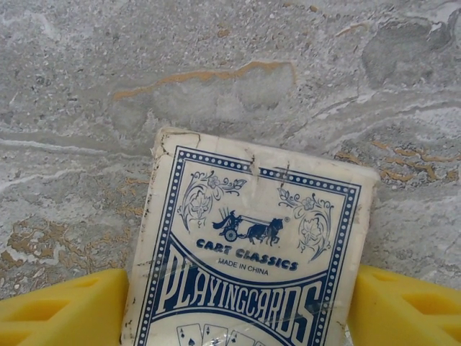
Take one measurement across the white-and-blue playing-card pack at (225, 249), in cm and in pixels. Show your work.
Physical size ~ 6.3 cm
Edge pixels: (139, 235), (356, 272)
Size in pixels = sqrt((356 - 139)**2 + (272 - 235)**2) = 220 px
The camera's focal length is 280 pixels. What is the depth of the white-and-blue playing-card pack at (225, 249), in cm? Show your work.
Depth = focal length * physical size / size in pixels = 280 * 6.3 / 220 = 8.0 cm
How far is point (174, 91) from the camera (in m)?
0.104
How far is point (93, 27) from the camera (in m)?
0.108
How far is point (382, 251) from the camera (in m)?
0.097
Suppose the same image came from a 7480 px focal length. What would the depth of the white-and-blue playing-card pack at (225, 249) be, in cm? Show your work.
Depth = focal length * physical size / size in pixels = 7480 * 6.3 / 220 = 214.2 cm
